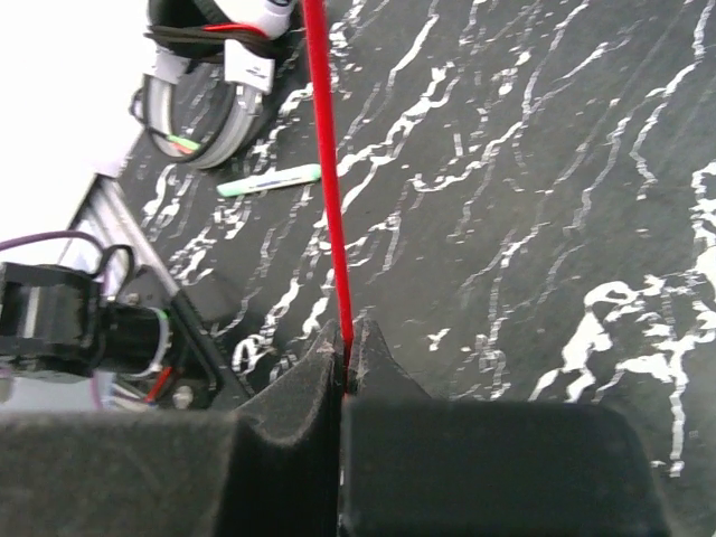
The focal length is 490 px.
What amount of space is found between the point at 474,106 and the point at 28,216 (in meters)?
0.591

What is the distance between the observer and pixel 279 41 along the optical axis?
0.479m

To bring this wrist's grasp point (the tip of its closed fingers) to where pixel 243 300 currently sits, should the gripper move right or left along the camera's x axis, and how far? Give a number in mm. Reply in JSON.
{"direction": "left", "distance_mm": 94}

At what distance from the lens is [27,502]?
0.030 metres

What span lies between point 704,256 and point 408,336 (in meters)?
0.163

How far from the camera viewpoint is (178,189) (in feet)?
1.736

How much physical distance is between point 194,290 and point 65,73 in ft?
1.071

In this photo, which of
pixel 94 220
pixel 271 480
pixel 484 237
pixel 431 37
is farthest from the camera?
pixel 94 220

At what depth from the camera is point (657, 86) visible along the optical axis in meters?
0.249

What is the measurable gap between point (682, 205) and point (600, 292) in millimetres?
57

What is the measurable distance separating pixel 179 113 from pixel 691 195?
1.717 feet

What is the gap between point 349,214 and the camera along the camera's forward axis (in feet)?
1.189

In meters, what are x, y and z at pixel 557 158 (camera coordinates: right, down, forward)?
(0.115, -0.063, 0.273)

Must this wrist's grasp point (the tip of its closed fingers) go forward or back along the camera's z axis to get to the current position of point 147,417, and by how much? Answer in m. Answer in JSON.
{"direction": "back", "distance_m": 0.115}

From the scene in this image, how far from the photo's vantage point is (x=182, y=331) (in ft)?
1.459

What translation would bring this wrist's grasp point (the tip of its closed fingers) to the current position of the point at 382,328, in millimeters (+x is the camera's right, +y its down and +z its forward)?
(18, 20, 170)

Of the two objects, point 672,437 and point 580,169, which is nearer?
point 672,437

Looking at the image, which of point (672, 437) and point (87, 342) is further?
point (87, 342)

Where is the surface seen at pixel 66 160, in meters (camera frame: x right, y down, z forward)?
(-0.367, -0.136, 0.623)

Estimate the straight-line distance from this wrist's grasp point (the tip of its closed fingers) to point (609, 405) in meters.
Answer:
0.152

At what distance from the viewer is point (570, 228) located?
259 mm

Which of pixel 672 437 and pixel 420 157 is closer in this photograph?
pixel 672 437

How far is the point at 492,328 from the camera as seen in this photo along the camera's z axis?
0.272 metres

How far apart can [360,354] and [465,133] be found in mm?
240

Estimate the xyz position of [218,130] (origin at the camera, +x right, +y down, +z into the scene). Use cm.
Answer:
(-12.4, -12.4, 44.0)

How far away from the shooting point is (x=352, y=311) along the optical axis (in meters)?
0.337

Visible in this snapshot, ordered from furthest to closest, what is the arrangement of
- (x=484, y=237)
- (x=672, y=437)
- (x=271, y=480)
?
(x=484, y=237) → (x=672, y=437) → (x=271, y=480)
